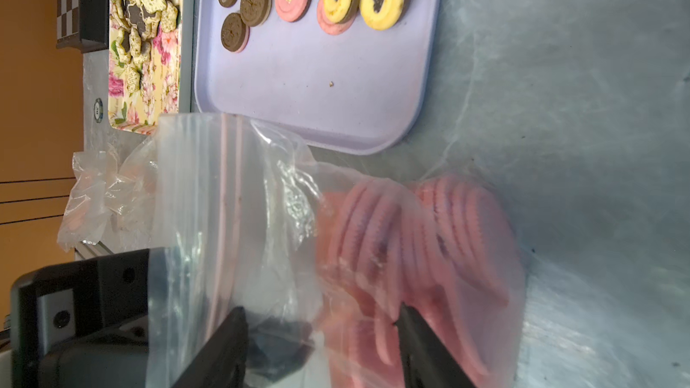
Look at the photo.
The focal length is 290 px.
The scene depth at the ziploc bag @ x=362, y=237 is 112 mm.
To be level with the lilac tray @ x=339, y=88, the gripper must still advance 130 mm.
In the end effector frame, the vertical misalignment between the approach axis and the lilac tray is 41 mm up.
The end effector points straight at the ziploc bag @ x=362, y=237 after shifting 14 mm right and 13 mm up.
